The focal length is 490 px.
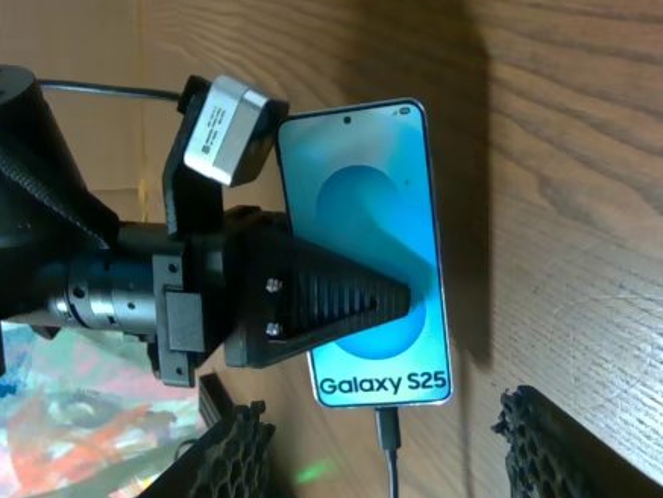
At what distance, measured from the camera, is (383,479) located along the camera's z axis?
339mm

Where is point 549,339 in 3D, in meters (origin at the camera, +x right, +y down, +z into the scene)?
(0.096, 0.040, 0.209)

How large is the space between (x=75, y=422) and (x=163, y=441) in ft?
0.69

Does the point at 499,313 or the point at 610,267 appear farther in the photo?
the point at 499,313

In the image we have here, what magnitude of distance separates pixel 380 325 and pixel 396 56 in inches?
5.94

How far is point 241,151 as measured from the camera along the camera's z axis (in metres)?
0.21

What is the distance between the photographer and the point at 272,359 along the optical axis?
0.23 meters

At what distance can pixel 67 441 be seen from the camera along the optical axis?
1.07m

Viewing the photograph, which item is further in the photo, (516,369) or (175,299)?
(516,369)

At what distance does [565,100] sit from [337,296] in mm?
126

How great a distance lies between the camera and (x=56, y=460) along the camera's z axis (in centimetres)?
108.3

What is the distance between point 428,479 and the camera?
295 millimetres

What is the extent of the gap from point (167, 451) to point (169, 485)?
129.1 cm

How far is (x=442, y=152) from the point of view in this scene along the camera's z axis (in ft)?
0.83

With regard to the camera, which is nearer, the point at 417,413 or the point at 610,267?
the point at 610,267

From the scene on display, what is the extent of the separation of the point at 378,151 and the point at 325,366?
10.9 centimetres

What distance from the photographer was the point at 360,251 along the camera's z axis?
0.23 m

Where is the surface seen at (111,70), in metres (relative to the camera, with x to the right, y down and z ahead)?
(-0.345, -0.282, 0.806)

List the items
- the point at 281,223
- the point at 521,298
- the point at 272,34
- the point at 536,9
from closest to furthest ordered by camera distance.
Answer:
1. the point at 536,9
2. the point at 521,298
3. the point at 281,223
4. the point at 272,34

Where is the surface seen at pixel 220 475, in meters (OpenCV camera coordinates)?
(-0.017, 0.036, 0.079)

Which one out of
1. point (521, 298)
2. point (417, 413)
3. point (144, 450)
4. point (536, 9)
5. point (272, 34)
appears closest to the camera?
point (536, 9)

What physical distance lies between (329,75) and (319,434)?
0.29 metres

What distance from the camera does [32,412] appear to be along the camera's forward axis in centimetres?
100.8
